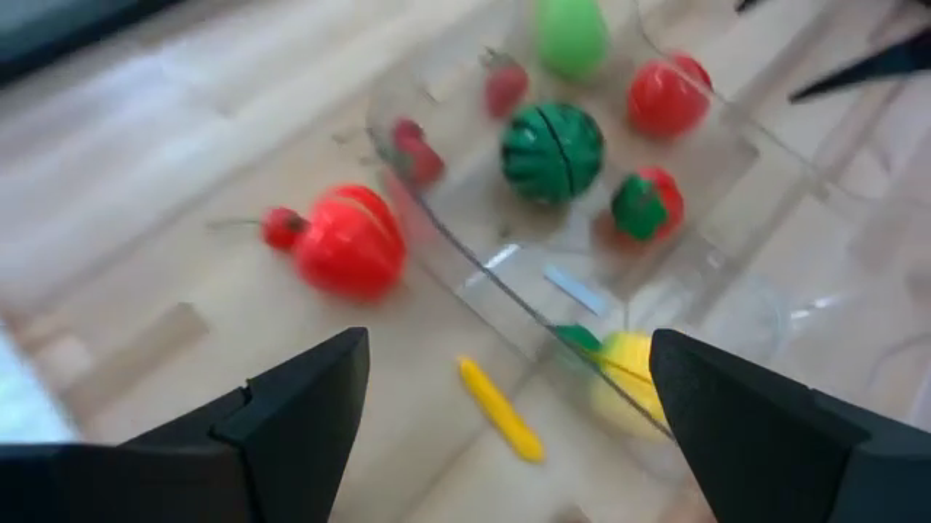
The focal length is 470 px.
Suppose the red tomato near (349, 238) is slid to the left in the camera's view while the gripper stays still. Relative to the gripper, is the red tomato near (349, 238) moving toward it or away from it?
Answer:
away from it
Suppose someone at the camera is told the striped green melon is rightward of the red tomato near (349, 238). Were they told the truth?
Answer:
yes
